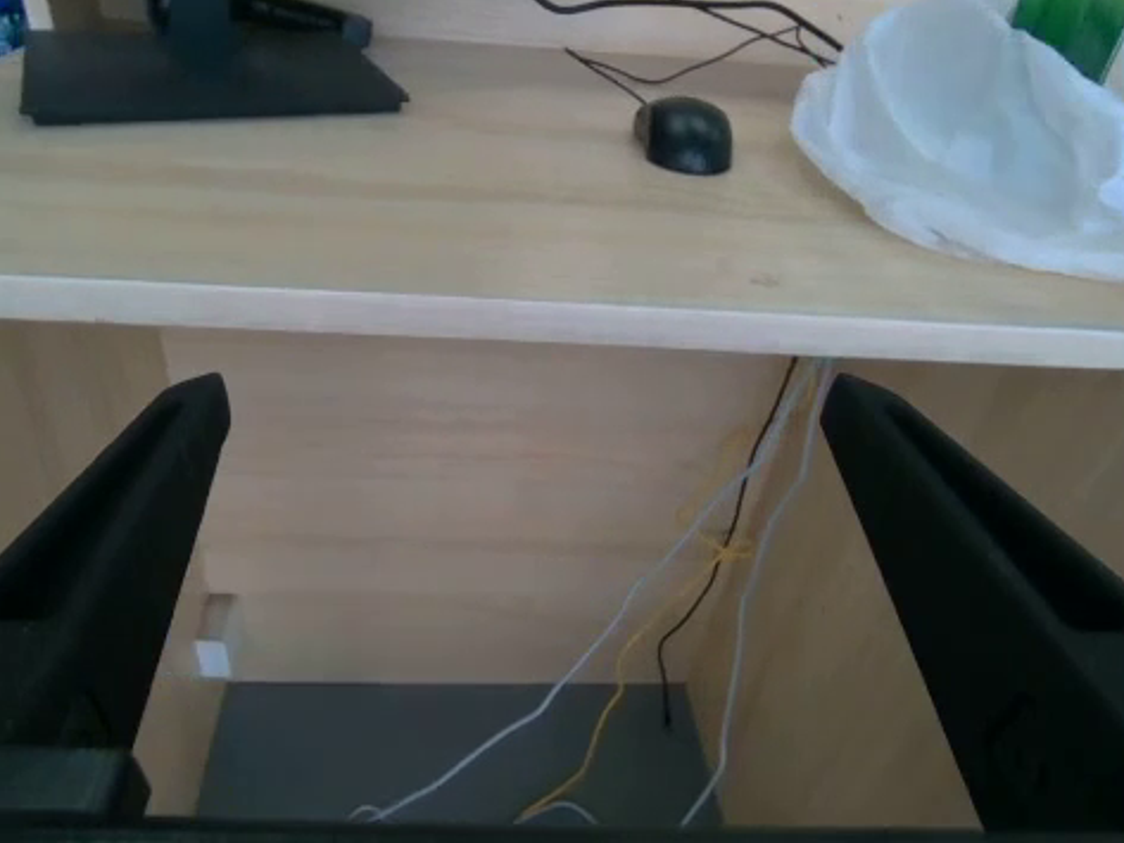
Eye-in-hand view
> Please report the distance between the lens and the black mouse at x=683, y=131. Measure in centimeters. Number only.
44.9
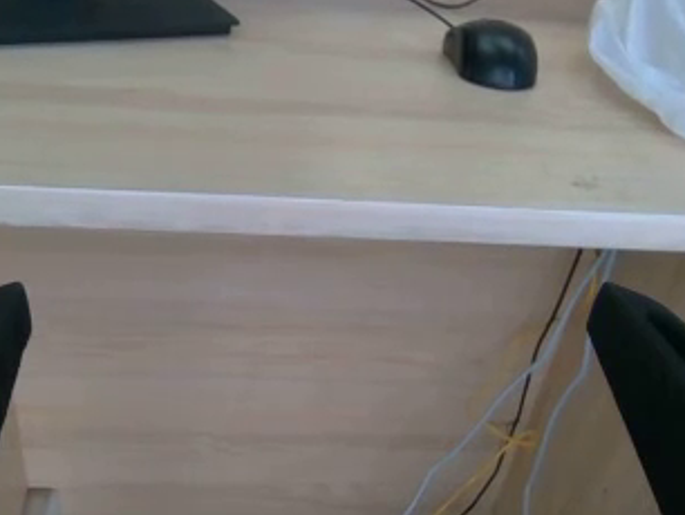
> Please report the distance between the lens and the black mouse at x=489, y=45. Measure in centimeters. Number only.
46.5
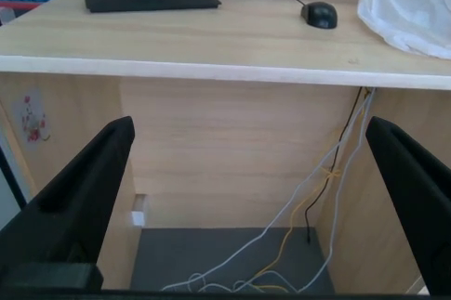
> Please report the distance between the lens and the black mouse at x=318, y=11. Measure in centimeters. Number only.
49.7
